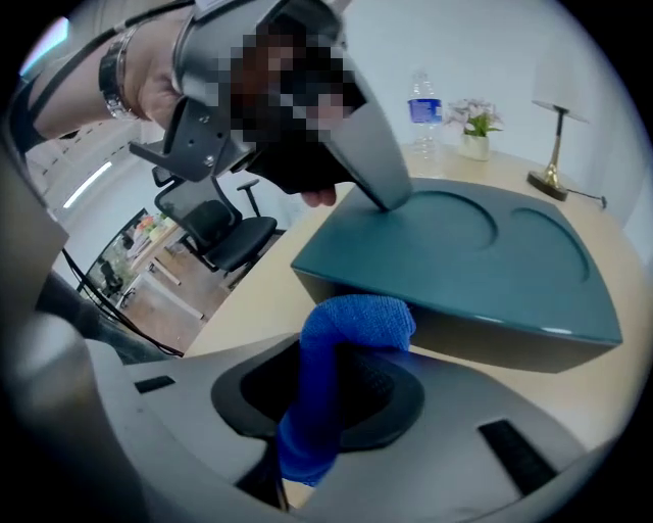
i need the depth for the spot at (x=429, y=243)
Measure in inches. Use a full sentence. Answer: In this image, the depth of the spot at (x=429, y=243) is roughly 3.2 in.
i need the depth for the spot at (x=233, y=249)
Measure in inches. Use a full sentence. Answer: In this image, the depth of the spot at (x=233, y=249) is roughly 34.6 in.
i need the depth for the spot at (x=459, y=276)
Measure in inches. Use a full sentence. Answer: In this image, the depth of the spot at (x=459, y=276) is roughly 2.5 in.
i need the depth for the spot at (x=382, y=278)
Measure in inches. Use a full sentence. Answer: In this image, the depth of the spot at (x=382, y=278) is roughly 3.0 in.
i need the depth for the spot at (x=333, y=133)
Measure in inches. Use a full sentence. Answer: In this image, the depth of the spot at (x=333, y=133) is roughly 2.1 in.
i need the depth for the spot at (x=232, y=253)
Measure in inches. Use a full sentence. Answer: In this image, the depth of the spot at (x=232, y=253) is roughly 33.5 in.
